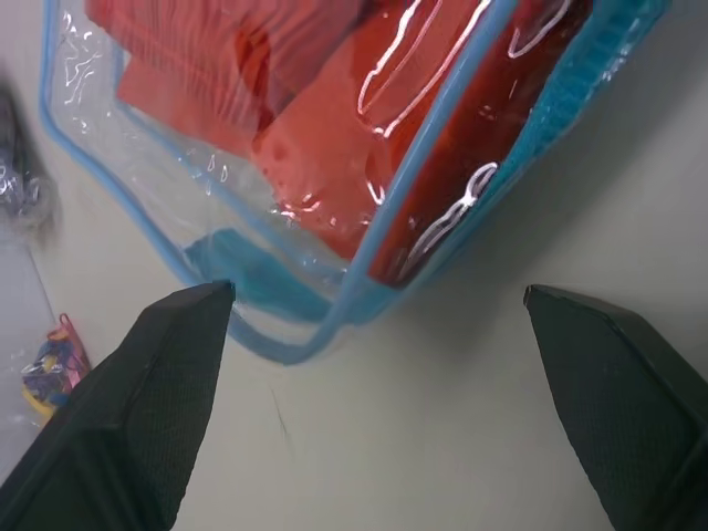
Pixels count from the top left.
1. Distance of the spot at pixel (217, 118) relative to the spot at pixel (185, 320), in m? Reply in plain English.
I get 0.082 m.
2. please estimate depth for the spot at pixel (185, 320)
In m, please. Reply in plain English.
0.073 m.
3. Range to the spot at pixel (564, 221), in m? Reply in plain English.
The camera is 0.092 m from the spot at pixel (564, 221).
4. What depth does the camera see the spot at pixel (360, 32) at, in m? Reply in plain English.
0.090 m, roughly.
5. Find the distance between the spot at pixel (706, 354) and the camera. In m, please. Reply in plain English.
Roughly 0.080 m from the viewpoint.
6. The spot at pixel (706, 354) from the spot at pixel (389, 165), distance, in m? Reply in plain English.
I get 0.069 m.
